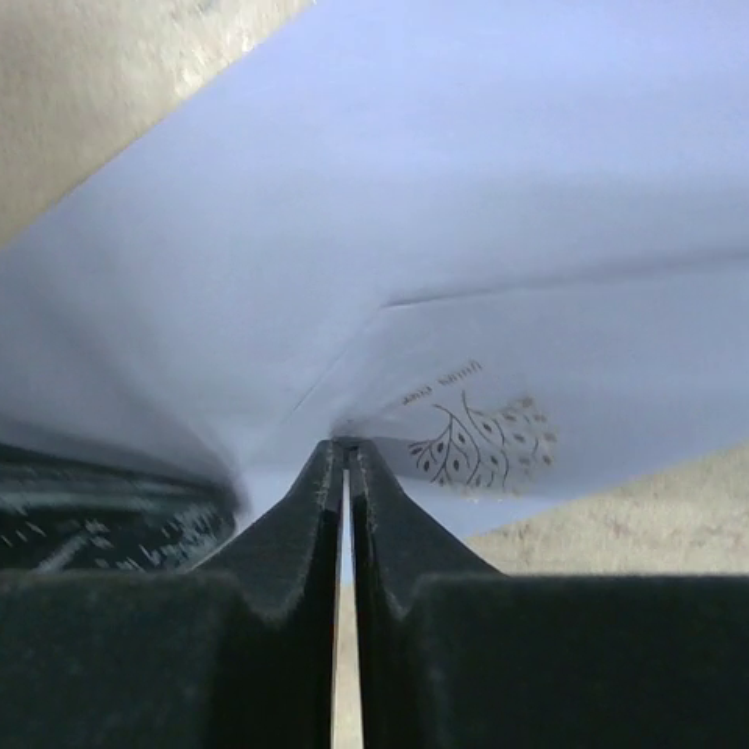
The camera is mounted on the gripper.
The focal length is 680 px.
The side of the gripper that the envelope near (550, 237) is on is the right.
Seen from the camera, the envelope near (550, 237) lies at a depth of 0.125m.
